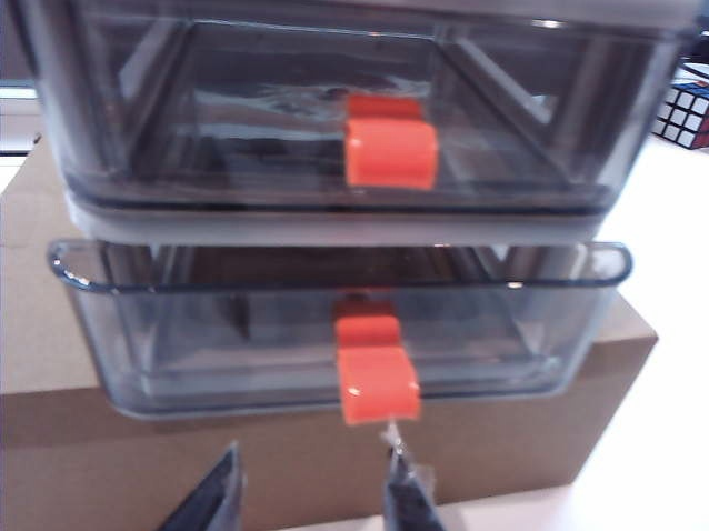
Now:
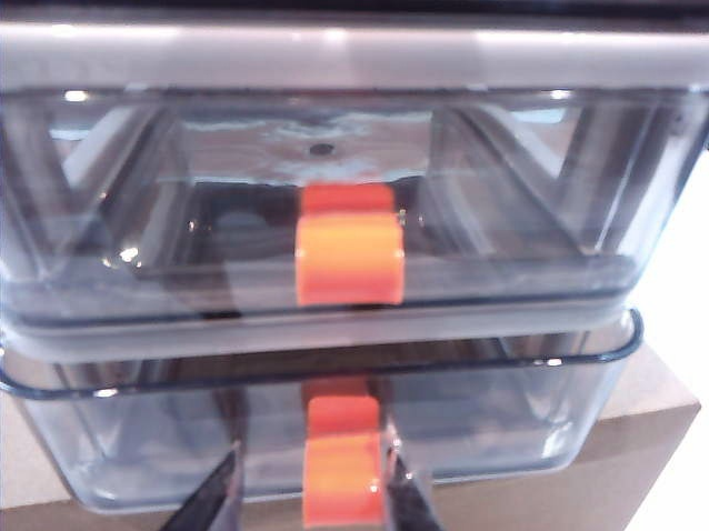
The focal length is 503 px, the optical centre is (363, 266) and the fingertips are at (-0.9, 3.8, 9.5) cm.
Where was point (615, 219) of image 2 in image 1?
[596, 153]
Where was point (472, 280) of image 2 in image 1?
[479, 190]
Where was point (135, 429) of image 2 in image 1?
[170, 331]
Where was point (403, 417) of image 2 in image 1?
[413, 332]
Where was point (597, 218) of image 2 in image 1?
[582, 150]
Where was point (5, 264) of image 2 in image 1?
[73, 149]
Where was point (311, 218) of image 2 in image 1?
[357, 119]
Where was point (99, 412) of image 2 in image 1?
[137, 312]
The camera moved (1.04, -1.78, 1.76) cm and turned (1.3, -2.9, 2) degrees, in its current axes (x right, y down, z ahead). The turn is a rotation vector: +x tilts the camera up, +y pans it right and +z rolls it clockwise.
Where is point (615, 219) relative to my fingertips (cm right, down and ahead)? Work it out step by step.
Same point in image 1: (596, 153)
Lens distortion: small
With the camera's turn undone = (596, 153) rotated by (-1.3, 2.9, -2) degrees = (622, 154)
Parallax in y = 154 − 219 = -65 px
Pixels from centre = 154 − 266 = -112 px
Depth = (focal length × move down − pixels from centre × move ahead) / parallax = (503 × (-1.78) − (-112) × 1.76) / (-65) = (-895.34 − (-197.12)) / (-65) = -698.22 / (-65) = 10.7 cm
Right of the camera = (x − centre x) × depth / focal length = (615 − 363) × 10.7 / 503 = 5.4 cm
Down from the camera = (y − centre y) × depth / focal length = (219 − 266) × 10.7 / 503 = -1.0 cm
From the fingertips = (right, down, depth) − fingertips = (5.4, -1.0, 10.7) − (-0.9, 3.8, 9.5) = (6.3, -4.8, 1.2) cm
Between the fingers? no
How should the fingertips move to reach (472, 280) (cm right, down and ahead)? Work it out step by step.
Same point in image 1: (479, 190)
Lens distortion: small
With the camera's turn undone = (479, 190) rotated by (-1.3, 2.9, -2) degrees = (503, 196)
Parallax in y = 196 − 280 = -84 px
Pixels from centre = 196 − 266 = -70 px
Depth = (focal length × move down − pixels from centre × move ahead) / parallax = (503 × (-1.78) − (-70) × 1.76) / (-84) = (-895.34 − (-123.2)) / (-84) = -772.14 / (-84) = 9.2 cm
Right of the camera = (x − centre x) × depth / focal length = (472 − 363) × 9.2 / 503 = 2.0 cm
Down from the camera = (y − centre y) × depth / focal length = (280 − 266) × 9.2 / 503 = 0.3 cm
From the fingertips = (right, down, depth) − fingertips = (2.0, 0.3, 9.2) − (-0.9, 3.8, 9.5) = (2.9, -3.5, -0.3) cm
Between the fingers? no
